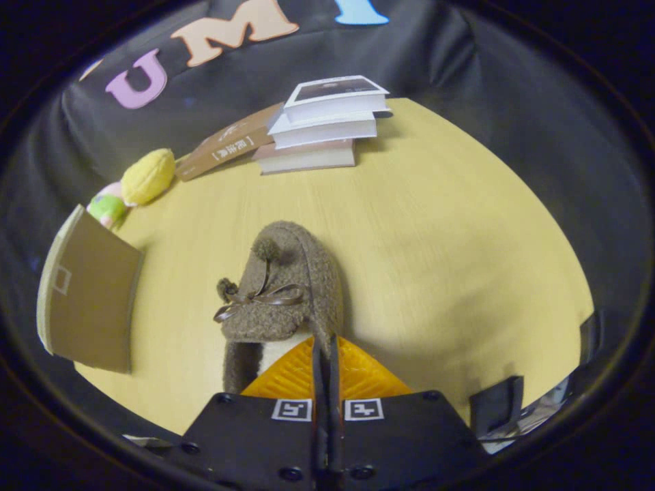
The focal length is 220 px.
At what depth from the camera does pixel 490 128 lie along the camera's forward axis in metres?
0.538

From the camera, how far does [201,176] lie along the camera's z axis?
0.427 meters

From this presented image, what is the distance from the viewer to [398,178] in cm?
30.7

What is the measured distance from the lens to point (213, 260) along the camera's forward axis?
29.4 centimetres

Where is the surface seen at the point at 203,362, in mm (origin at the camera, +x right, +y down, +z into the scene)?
(-156, 166, 212)

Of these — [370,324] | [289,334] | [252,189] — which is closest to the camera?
[289,334]

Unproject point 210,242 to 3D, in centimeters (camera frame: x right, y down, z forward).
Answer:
(-18.0, -0.7, 31.2)

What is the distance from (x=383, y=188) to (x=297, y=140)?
0.165 m

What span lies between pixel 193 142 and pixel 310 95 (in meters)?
0.595

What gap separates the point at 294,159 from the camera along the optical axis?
1.099ft

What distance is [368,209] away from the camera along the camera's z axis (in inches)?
11.34

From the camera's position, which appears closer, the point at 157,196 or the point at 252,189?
the point at 252,189

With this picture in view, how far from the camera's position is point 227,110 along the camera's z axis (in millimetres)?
573

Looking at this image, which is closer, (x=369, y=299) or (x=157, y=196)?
(x=369, y=299)

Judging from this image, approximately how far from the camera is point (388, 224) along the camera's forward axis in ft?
0.881

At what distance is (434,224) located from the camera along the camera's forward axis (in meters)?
0.256

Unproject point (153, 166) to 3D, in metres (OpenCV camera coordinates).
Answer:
(-0.424, -0.227, 0.389)

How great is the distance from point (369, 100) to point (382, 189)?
175 millimetres

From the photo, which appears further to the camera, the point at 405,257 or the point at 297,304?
the point at 405,257

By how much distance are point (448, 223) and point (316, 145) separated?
23.6 centimetres

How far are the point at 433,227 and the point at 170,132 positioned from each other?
36.36 inches

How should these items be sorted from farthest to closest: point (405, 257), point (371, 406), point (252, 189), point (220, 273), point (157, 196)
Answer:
point (157, 196), point (252, 189), point (220, 273), point (405, 257), point (371, 406)

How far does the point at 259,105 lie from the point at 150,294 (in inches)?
27.59
